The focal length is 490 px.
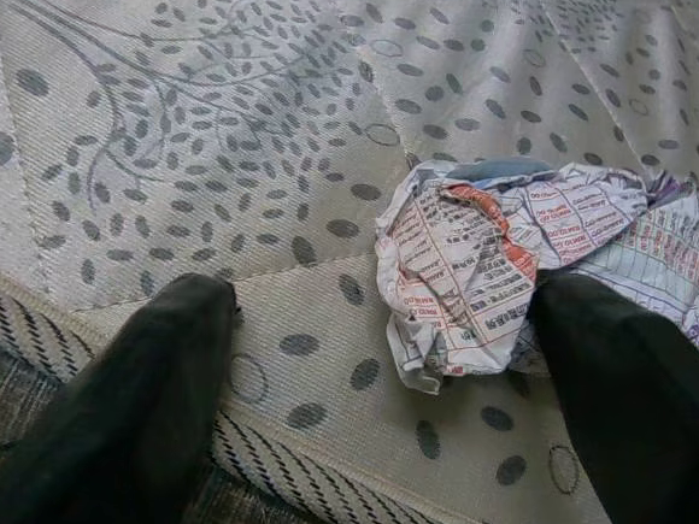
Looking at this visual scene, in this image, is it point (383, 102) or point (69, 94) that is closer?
point (69, 94)

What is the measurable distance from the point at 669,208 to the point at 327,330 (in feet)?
0.260

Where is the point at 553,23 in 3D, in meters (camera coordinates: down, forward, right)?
(-0.093, 0.192, 0.080)

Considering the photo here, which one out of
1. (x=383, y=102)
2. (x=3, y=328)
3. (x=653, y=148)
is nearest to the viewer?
(x=3, y=328)

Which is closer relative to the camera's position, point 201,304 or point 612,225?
point 201,304

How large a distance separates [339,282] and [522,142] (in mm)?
82

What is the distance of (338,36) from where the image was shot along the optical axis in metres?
0.146

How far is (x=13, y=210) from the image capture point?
0.093 metres

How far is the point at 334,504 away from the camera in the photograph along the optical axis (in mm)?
89

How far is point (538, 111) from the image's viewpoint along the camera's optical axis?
0.163 meters

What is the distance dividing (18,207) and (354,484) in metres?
0.083

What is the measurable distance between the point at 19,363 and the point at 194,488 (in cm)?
3.8

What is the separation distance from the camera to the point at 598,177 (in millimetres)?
111

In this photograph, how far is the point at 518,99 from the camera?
0.162 metres

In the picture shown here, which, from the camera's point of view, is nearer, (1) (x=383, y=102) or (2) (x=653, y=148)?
(1) (x=383, y=102)

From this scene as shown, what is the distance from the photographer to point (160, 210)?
0.104 m

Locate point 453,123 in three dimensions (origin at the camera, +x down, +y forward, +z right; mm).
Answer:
(-41, 146, 31)

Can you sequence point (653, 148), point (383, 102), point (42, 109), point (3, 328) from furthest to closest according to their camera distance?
point (653, 148), point (383, 102), point (42, 109), point (3, 328)

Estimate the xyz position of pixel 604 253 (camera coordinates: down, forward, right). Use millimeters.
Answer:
(-2, 105, 54)

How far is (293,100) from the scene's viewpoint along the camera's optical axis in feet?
0.424

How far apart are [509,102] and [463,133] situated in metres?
0.026

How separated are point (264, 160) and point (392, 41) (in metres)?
0.066

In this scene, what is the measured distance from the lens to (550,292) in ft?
0.312
